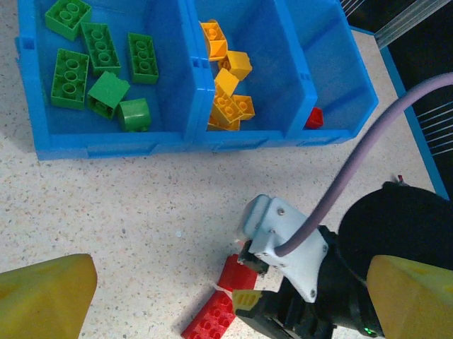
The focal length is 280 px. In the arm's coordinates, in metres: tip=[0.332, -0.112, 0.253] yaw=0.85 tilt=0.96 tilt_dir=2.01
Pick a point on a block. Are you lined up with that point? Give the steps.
Block: pixel (71, 63)
Spot straight below the gripper: (119, 275)
Gap right in the image ≈ -0.089 m
Gap up in the image ≈ 0.227 m
Image right, in the arm's axes = (cos(yaw), sin(yaw)) = (cos(0.85), sin(0.85)) = (0.660, 0.751)
Image up, in the arm's axes = (-sin(yaw), cos(yaw)) = (-0.751, 0.660)
Move = gap right × image right + gap up × image up = -0.089 × (0.660, 0.751) + 0.227 × (-0.751, 0.660) = (-0.229, 0.083) m
Target = tip + move = (0.332, -0.112) + (-0.229, 0.083) = (0.103, -0.029) m
Length of the move = √((-0.229)² + 0.083²) = 0.244 m
Lined up (within 0.02 m)? 0.244 ≥ 0.02, so no
